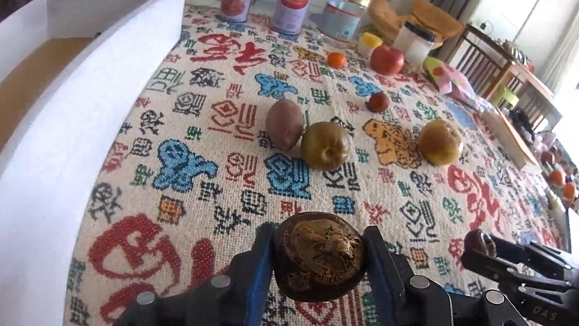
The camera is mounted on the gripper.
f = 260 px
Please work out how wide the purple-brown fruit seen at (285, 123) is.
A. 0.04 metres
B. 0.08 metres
A
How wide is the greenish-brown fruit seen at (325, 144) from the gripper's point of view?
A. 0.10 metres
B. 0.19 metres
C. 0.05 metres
C
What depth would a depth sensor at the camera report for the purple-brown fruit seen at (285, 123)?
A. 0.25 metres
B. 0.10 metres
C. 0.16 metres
A
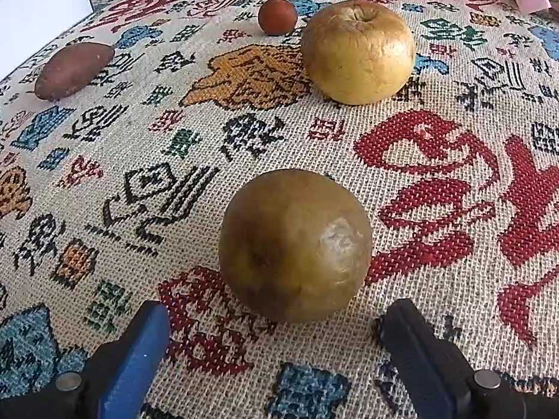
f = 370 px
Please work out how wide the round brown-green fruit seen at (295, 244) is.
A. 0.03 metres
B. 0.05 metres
B
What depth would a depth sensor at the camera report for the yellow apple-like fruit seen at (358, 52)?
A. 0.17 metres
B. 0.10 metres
A
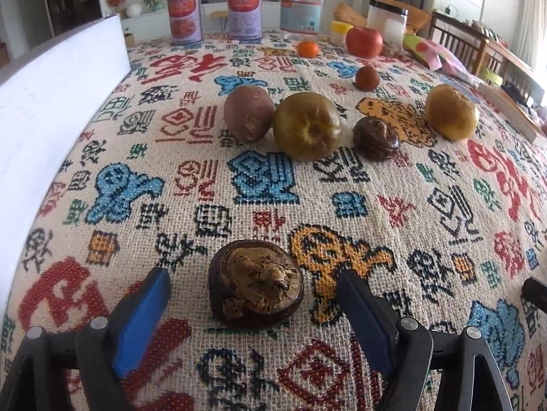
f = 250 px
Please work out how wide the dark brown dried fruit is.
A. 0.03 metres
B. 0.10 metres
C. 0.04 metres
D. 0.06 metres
C
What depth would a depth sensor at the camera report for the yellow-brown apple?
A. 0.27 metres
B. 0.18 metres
B
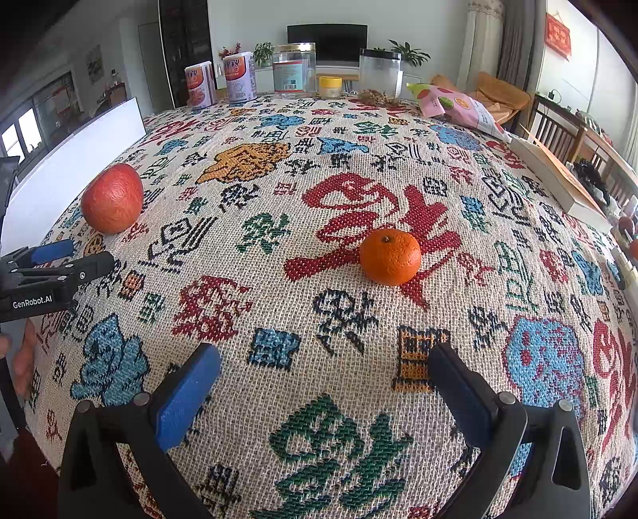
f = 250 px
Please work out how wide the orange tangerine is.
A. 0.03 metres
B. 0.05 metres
A
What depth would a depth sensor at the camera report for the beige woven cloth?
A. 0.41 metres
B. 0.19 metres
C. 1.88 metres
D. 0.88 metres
B
